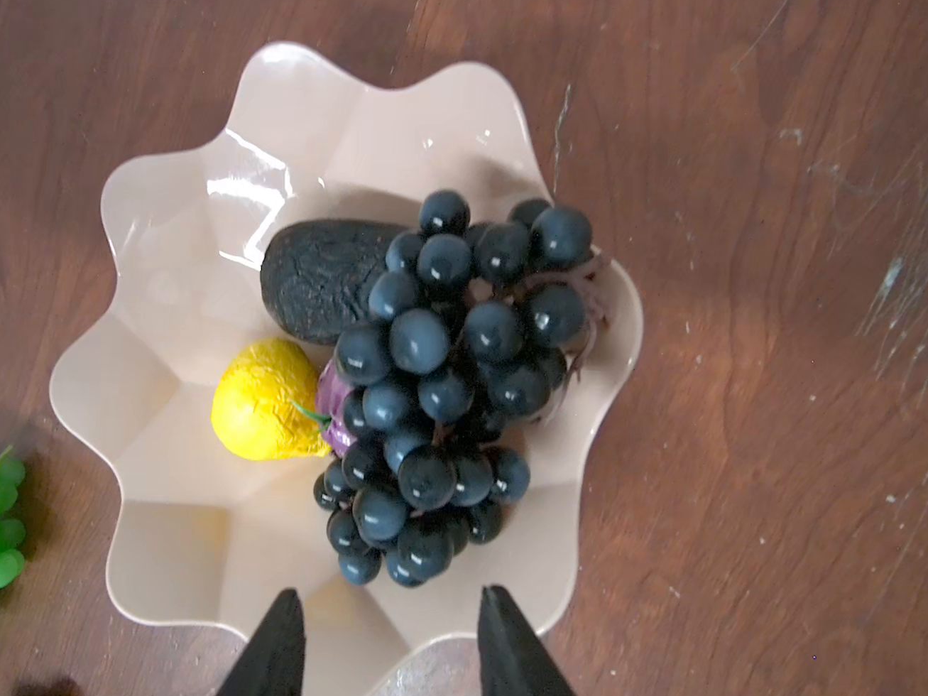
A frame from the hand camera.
If you kept only the pixel columns with index above width / 2, would the lemon still be visible? Answer in JSON. -> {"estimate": "no"}
Because of the lemon, which side of the frame is the risky lane, right or left? Answer in JSON. -> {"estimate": "left"}
